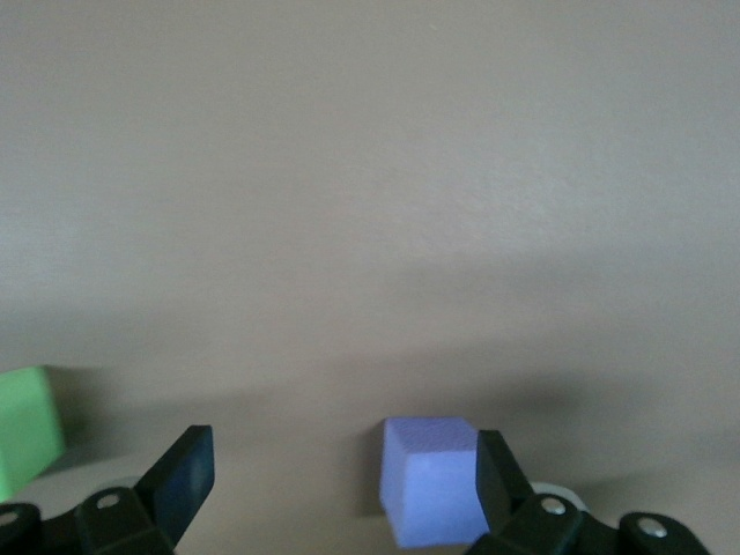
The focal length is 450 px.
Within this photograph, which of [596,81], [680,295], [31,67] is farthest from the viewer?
[680,295]

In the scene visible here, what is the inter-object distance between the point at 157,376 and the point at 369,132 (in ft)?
0.722

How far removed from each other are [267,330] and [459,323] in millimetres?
140

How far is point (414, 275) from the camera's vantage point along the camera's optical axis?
0.327 metres

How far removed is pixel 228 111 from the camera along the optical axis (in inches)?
11.64

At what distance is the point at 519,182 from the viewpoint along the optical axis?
339 millimetres

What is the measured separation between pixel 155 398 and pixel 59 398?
5.8 centimetres

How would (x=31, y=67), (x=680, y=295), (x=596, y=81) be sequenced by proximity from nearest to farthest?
(x=31, y=67) → (x=596, y=81) → (x=680, y=295)

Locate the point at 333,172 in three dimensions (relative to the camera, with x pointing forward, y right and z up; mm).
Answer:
(312, -28, 76)

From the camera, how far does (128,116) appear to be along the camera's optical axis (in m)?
0.284

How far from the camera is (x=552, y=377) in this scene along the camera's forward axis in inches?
13.96

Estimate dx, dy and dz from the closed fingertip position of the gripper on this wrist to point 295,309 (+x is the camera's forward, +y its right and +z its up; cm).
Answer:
(14.8, -4.4, 4.4)

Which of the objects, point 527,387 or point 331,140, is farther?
point 527,387

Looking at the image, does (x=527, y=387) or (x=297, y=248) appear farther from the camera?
(x=527, y=387)

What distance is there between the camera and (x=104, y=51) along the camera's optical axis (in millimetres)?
279

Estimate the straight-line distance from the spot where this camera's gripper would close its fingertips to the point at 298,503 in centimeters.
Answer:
18.9

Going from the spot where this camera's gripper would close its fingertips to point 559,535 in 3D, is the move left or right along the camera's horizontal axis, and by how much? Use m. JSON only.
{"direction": "right", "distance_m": 0.050}

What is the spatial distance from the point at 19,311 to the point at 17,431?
0.075 metres

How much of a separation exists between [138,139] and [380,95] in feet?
0.538

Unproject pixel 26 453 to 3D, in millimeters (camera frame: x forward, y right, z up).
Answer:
(255, -200, -98)

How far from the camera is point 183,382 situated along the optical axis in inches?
11.82

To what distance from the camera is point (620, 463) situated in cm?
37.2

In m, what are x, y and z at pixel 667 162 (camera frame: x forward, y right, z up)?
(0.363, 0.240, 0.098)

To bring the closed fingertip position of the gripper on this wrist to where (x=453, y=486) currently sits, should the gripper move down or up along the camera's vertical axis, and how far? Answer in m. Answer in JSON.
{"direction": "down", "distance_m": 0.065}

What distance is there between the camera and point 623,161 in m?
0.355

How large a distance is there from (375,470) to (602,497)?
0.652 ft

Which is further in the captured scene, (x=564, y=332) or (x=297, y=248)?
(x=564, y=332)
